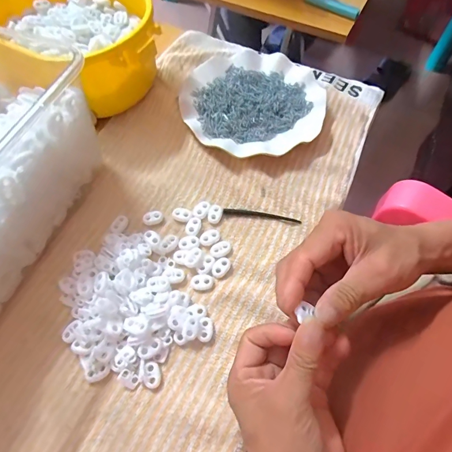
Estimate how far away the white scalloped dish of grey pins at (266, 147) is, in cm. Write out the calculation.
Opposite edges: (178, 103), (326, 103)
Physical span across the view ≈ 19.3 cm
Apparent span = 326 - 178 = 148 px
Focal length ≈ 330 px
Distance = focal length · physical span / apparent span = 330 · 19.3 / 148 = 43.0 cm
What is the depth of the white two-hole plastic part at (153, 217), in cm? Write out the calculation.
Opposite edges: (142, 218), (163, 218)
Physical span across the view ≈ 2.4 cm
Apparent span = 163 - 142 = 21 px
Distance = focal length · physical span / apparent span = 330 · 2.4 / 21 = 37.7 cm
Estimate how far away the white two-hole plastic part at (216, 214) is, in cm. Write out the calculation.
Opposite edges: (214, 204), (214, 224)
Physical span across the view ≈ 2.3 cm
Apparent span = 224 - 204 = 20 px
Distance = focal length · physical span / apparent span = 330 · 2.3 / 20 = 37.9 cm
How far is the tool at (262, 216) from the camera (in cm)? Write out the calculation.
Opposite edges: (223, 210), (298, 220)
Physical span across the view ≈ 8.6 cm
Apparent span = √((298 - 223)² + (220 - 210)²) = 76 px
Distance = focal length · physical span / apparent span = 330 · 8.6 / 76 = 37.3 cm
